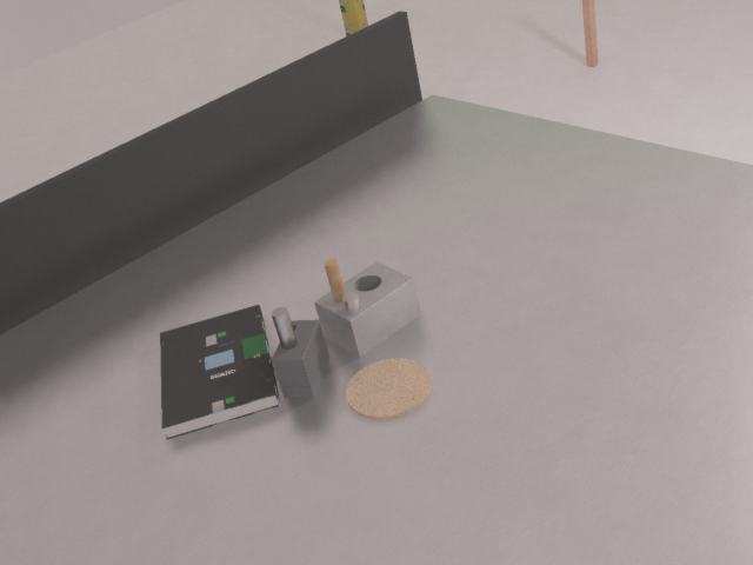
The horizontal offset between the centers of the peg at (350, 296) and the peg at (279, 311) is 0.090 m.
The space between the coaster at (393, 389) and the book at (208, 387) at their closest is 0.077 m.
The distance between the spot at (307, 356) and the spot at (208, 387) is 0.132 m.
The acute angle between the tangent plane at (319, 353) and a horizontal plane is 90 degrees.
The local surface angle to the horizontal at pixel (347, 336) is 90 degrees.
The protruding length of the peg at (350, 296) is 0.018 m.
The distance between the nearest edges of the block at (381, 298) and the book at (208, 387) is 0.070 m.
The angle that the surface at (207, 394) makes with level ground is 0 degrees.
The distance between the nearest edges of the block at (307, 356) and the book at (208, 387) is 0.005 m.
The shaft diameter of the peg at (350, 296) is 0.020 m.
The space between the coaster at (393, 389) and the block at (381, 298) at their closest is 0.025 m.
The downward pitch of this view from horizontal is 33 degrees.
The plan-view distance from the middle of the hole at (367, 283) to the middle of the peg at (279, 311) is 0.138 m.
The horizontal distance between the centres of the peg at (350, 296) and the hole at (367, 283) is 0.054 m.
